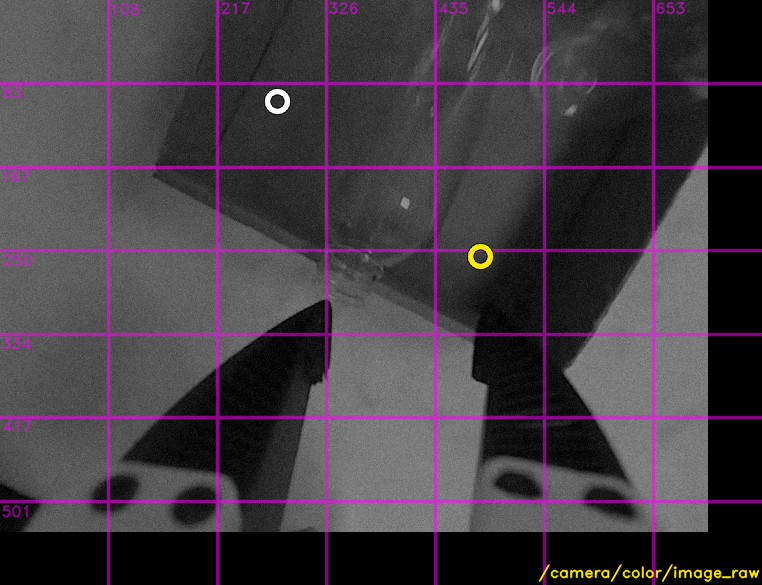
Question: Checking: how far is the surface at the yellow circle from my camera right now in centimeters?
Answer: 23.4 cm

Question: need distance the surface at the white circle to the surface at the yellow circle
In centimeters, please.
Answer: 11.8 cm

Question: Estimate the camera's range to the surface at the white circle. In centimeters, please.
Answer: 22.7 cm

